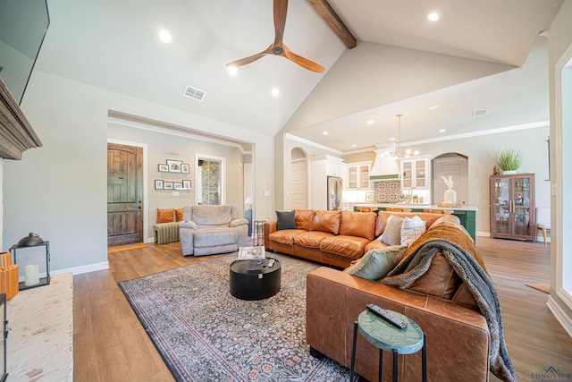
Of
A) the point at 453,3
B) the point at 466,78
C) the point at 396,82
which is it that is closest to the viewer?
the point at 453,3

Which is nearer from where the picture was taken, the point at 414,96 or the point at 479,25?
the point at 479,25

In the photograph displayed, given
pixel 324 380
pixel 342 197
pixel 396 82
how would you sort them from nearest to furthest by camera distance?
pixel 324 380 → pixel 396 82 → pixel 342 197

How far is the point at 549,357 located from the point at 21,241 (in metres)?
4.10

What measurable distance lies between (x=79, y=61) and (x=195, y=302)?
3.57 m

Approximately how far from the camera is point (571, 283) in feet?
6.12

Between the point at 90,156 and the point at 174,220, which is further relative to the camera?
the point at 174,220

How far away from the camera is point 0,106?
1049 millimetres

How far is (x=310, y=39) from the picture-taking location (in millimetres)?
3875

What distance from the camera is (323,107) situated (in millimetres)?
4762

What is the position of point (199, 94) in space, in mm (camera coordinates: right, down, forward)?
(-1628, -1822, 3924)

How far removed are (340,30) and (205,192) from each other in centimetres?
542

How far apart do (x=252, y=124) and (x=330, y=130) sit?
1993mm

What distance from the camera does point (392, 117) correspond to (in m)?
4.47

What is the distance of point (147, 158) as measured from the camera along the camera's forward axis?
16.7ft

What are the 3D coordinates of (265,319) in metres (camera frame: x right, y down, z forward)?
(-0.18, 1.17, 1.90)

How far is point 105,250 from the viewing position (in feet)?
10.8

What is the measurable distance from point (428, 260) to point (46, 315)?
7.81 ft

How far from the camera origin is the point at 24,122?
4.44 feet

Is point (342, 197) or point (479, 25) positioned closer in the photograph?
point (479, 25)

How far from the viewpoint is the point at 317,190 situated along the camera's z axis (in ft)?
21.2

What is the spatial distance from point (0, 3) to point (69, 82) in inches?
94.4

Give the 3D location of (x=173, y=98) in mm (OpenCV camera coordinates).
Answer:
(-2059, -1690, 3816)
